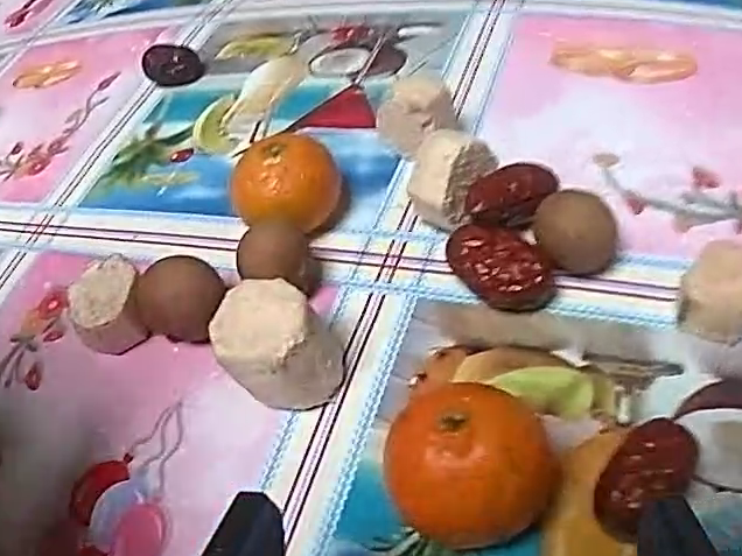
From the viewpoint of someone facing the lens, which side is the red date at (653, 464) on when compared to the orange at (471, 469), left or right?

Left.

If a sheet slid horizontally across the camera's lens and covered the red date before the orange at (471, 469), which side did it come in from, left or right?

Right.

